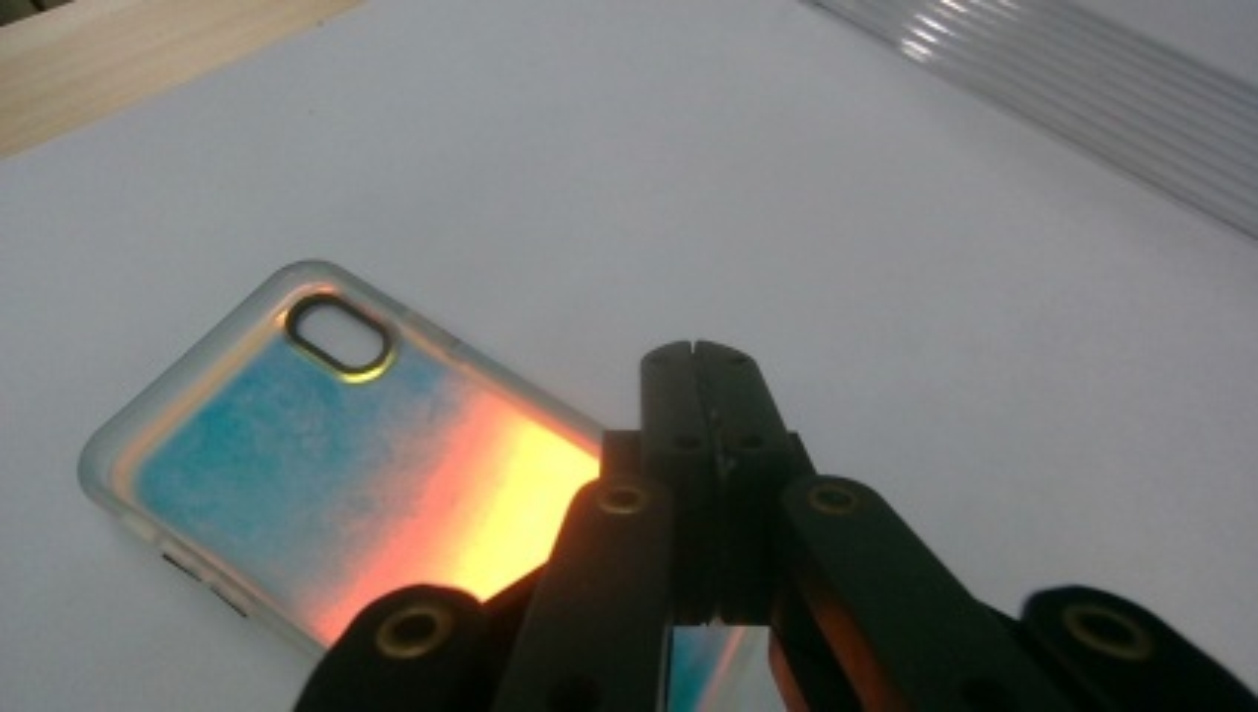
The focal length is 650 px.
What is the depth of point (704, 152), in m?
0.219
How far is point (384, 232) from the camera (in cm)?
18.9
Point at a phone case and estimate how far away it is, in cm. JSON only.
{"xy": [330, 479], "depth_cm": 15.1}
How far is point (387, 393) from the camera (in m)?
0.163
